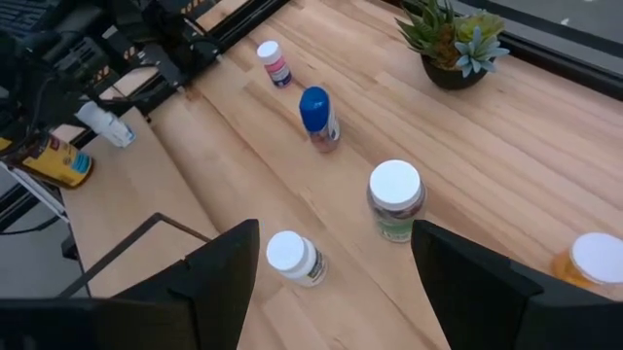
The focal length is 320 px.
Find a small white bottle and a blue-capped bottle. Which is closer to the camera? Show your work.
Small white bottle: at (293, 254), depth ≈ 33.8 cm
Blue-capped bottle: at (321, 124), depth ≈ 43.7 cm
Comparison: 33.8 < 43.7
Answer: small white bottle
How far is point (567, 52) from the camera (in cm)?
44.3
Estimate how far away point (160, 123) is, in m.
0.65
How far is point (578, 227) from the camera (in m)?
0.35
